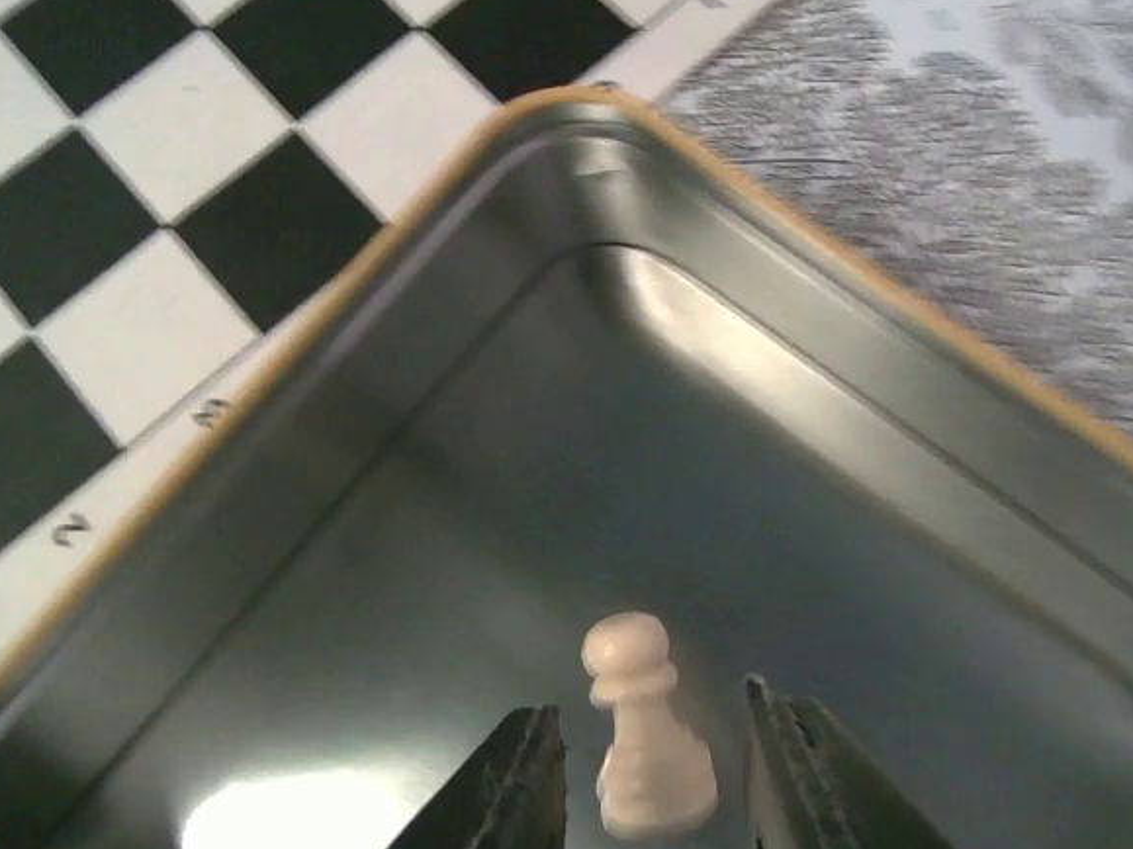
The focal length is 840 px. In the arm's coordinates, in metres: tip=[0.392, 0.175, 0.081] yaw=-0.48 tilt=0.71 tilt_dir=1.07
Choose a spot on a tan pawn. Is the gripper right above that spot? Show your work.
Tan pawn: at (654, 787)
Where the gripper would land: (672, 725)
Gap right in the picture ≈ -0.004 m
Gap up in the picture ≈ -0.011 m
Picture right, in the arm's axes = (cos(yaw), sin(yaw)) = (cos(-0.48), sin(-0.48)) = (0.887, -0.462)
Picture up, in the arm's axes = (-sin(yaw), cos(yaw)) = (0.462, 0.887)
Move = gap right × picture right + gap up × picture up = -0.004 × (0.887, -0.462) + (-0.011) × (0.462, 0.887) = (-0.009, -0.008) m
Target = tip + move = (0.392, 0.175) + (-0.009, -0.008) = (0.383, 0.167) m
Length of the move = √((-0.009)² + (-0.008)²) = 0.012 m
Lined up (within 0.02 m)? 0.012 < 0.02, so yes
